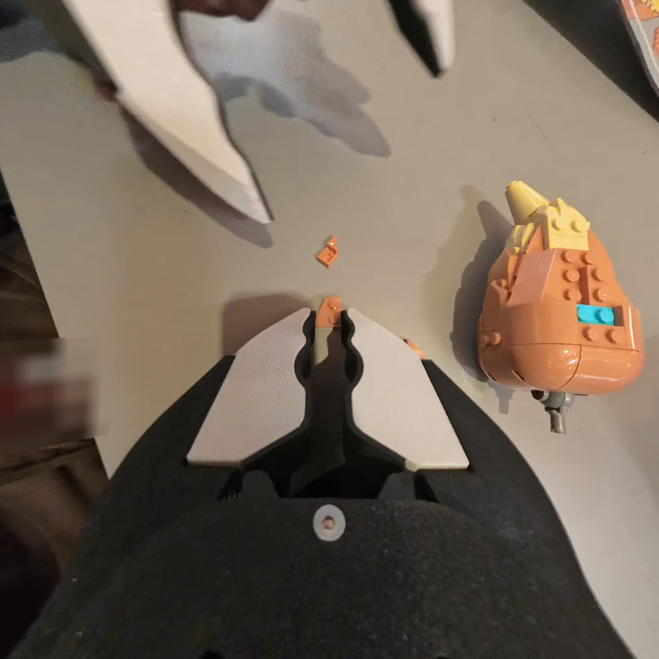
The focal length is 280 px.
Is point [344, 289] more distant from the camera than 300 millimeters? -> no
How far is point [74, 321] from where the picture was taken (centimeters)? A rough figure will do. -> 15 centimeters
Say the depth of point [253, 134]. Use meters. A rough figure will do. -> 0.16 meters
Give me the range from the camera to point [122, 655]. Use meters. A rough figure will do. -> 0.04 meters
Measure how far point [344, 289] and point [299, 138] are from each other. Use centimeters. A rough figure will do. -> 9 centimeters
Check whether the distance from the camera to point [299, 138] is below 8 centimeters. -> no
